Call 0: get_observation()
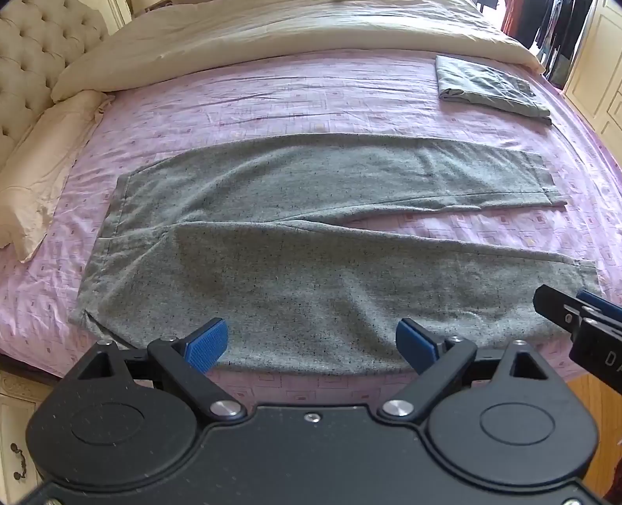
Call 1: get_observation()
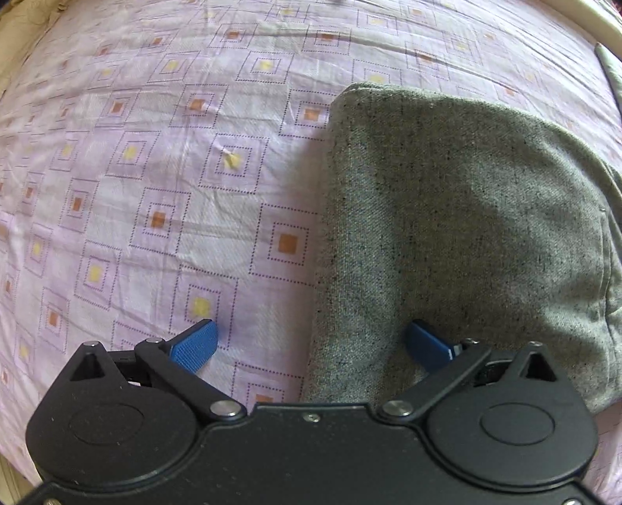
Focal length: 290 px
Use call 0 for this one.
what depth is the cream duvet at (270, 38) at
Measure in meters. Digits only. 0.685
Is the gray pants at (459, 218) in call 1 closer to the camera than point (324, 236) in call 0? Yes
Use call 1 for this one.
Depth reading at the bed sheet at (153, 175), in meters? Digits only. 0.146
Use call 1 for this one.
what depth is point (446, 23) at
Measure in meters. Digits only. 0.176
